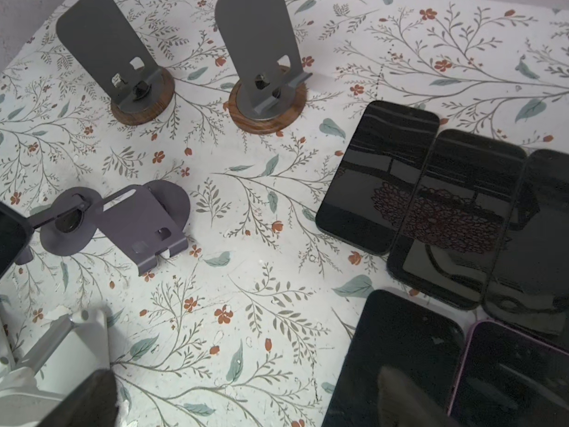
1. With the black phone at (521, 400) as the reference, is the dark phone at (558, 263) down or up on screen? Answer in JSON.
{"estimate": "up"}
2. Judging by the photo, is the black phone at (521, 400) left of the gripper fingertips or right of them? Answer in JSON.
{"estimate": "right"}
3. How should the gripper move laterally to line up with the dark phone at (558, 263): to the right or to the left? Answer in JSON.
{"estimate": "right"}
